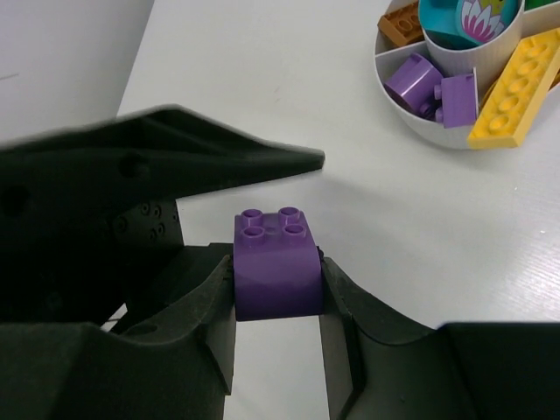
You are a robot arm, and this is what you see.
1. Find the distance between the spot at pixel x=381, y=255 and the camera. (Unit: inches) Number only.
14.2
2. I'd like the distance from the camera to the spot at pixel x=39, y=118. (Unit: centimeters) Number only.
62.5
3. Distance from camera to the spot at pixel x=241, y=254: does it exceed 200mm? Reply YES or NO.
NO
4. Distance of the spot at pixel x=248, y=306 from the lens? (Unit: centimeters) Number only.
12.3
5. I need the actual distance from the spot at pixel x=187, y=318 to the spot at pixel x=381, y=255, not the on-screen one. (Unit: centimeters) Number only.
30.5
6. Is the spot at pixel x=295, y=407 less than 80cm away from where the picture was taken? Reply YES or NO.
YES
